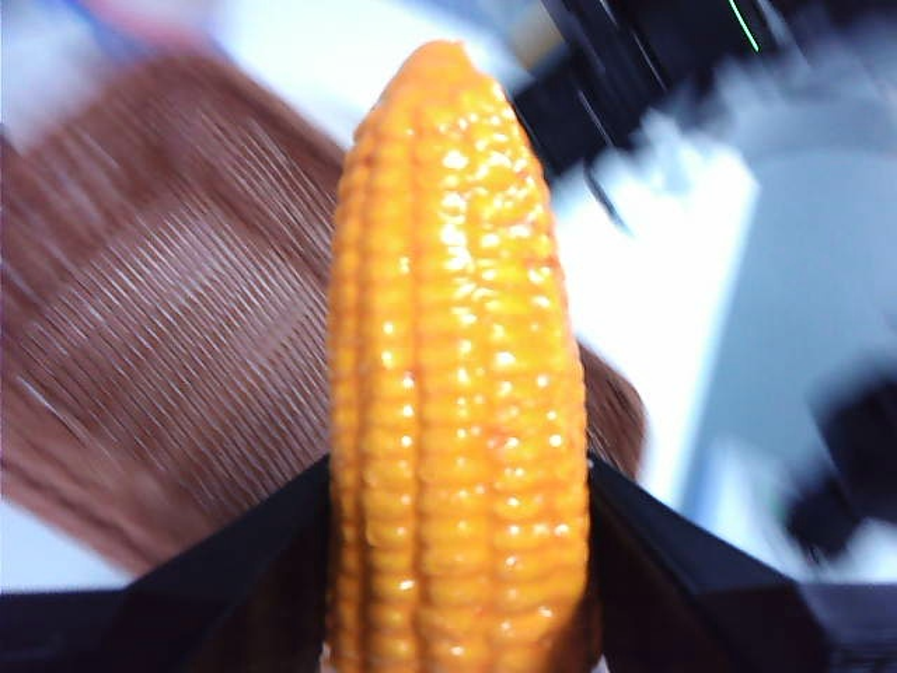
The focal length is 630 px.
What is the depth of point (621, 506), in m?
0.128
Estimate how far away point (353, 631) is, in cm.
12.2
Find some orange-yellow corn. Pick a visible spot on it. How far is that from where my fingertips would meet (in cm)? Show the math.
Where the fingertips would meet: at (458, 466), depth ≈ 13.3 cm
Orange-yellow corn: at (456, 377), depth ≈ 11.3 cm
Forward = object depth − fingertip depth = 11.3 − 13.3 = -2.0 cm
Right of the fingertips ≈ 0.0 cm
Down from the fingertips ≈ -2.0 cm
Straight-line distance = √(forward² + right² + down²) = √((-2.0)² + 0.0² + (-2.0)²) = 2.8 cm
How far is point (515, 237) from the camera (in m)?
0.119
